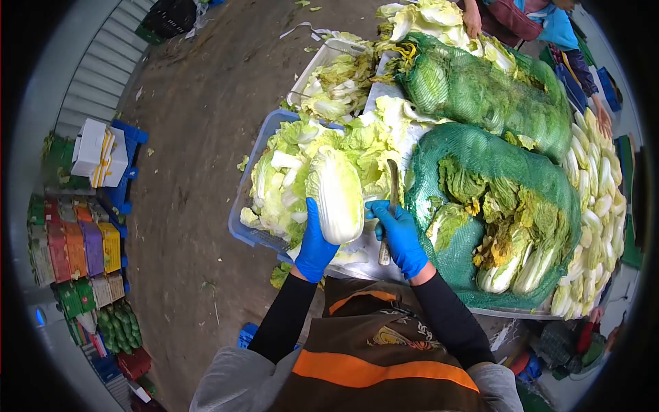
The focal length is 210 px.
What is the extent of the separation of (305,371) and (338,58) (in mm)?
1540

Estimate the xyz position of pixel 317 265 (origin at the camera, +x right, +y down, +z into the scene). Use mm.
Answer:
(-20, 124, 380)

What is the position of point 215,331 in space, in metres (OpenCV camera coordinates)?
(-1.003, 1.171, 1.402)

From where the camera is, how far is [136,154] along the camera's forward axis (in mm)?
1474

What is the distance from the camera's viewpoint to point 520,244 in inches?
16.39

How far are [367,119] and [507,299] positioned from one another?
65.4cm

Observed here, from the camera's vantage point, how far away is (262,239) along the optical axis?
2.994 feet

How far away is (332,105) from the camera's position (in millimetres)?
1002

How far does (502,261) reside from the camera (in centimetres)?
42.6

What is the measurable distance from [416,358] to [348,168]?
339mm

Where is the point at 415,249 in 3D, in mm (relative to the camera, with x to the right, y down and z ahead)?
(146, 84, 324)

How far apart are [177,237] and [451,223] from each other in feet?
6.107

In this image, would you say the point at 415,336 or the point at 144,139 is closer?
the point at 415,336

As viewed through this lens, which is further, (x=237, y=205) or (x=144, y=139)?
(x=144, y=139)

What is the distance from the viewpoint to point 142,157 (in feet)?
4.924

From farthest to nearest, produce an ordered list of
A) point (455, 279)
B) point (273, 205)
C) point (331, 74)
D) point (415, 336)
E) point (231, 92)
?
1. point (231, 92)
2. point (331, 74)
3. point (273, 205)
4. point (455, 279)
5. point (415, 336)

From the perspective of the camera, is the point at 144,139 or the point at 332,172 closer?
the point at 332,172

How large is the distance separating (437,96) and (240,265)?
4.993 feet

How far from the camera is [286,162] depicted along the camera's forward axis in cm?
80.6

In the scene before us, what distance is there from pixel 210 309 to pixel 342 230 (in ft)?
5.621

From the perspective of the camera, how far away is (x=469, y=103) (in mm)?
416

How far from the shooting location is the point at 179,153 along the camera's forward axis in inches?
57.21

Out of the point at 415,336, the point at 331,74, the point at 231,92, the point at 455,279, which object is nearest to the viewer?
the point at 415,336
